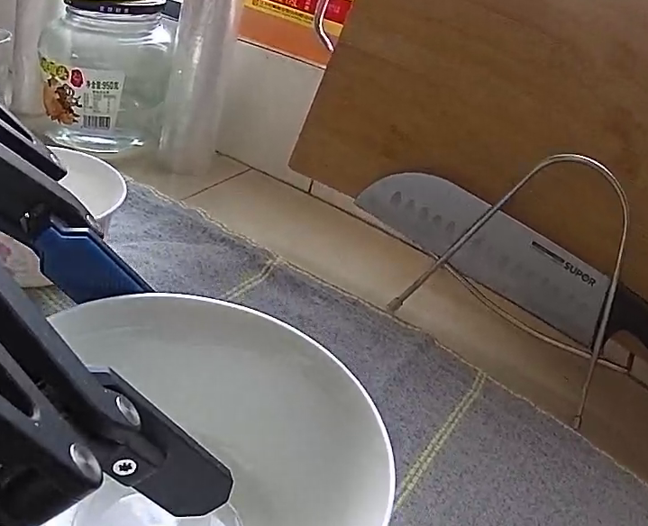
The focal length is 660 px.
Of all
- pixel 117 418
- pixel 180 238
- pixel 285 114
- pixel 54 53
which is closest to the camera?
pixel 117 418

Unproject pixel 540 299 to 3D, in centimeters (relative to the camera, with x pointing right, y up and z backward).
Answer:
(13.5, -1.8, -40.6)

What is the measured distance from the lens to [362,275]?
464 millimetres

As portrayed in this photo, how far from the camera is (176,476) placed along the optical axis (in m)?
0.119

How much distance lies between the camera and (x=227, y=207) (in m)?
0.496

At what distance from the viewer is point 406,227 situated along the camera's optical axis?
1.418 feet

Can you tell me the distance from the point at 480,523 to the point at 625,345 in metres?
0.163

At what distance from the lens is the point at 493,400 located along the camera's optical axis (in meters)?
0.387

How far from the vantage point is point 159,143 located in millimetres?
530

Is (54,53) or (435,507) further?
(54,53)

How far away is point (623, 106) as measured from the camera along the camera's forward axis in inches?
15.28

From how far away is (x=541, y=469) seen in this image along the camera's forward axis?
1.140ft

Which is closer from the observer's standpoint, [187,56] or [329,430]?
[329,430]

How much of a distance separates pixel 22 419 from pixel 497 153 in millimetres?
374

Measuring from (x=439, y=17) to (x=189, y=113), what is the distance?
8.15 inches

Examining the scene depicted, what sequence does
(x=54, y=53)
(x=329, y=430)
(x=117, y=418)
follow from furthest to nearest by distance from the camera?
(x=54, y=53) > (x=329, y=430) > (x=117, y=418)

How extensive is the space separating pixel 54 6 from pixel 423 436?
44.7cm

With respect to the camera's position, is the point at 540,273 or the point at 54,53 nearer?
the point at 540,273

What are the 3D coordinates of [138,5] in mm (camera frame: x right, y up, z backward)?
(-130, 201, -476)

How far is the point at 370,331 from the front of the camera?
1.335 ft

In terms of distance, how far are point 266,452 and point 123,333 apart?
0.045 metres

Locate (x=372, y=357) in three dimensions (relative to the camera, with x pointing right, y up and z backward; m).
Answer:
(0.028, -0.053, -0.385)

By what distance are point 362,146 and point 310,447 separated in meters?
0.312
